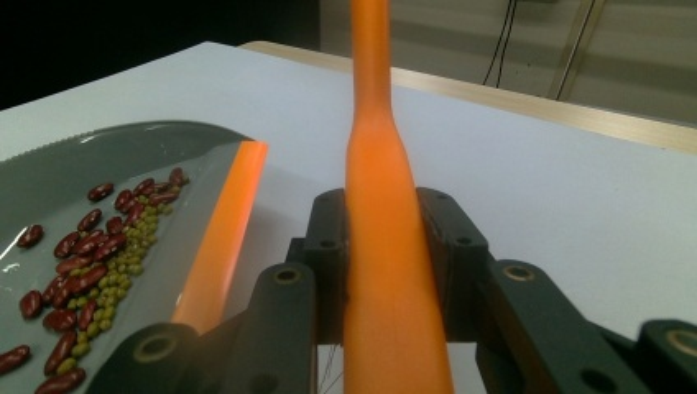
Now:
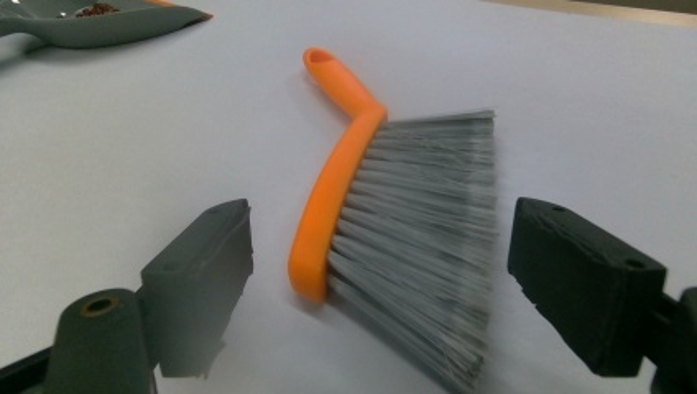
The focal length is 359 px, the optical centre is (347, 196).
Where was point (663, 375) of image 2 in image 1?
on the gripper
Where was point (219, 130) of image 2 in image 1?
hidden
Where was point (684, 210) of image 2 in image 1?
out of view
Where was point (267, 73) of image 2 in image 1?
hidden
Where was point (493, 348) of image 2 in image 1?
out of view
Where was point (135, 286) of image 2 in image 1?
out of view
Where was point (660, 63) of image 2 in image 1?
out of view
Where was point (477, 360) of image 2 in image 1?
out of view
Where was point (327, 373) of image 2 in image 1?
out of view
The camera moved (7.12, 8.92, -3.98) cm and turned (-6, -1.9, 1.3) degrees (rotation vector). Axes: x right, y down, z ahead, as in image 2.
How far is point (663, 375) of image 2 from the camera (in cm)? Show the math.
In image 1: it moves with the camera, so can't triangulate
Depth by eye ≈ 6.0 cm
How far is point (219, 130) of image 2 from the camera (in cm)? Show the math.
In image 1: hidden, so can't triangulate
Depth by eye ≈ 22.8 cm
